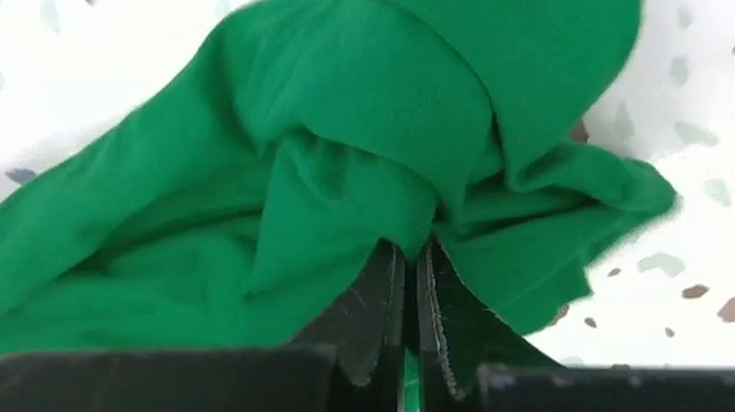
Figure out the distance from the fingertips to the green cloth at (x=399, y=101). Use centimeters.
Answer: 4.1 cm
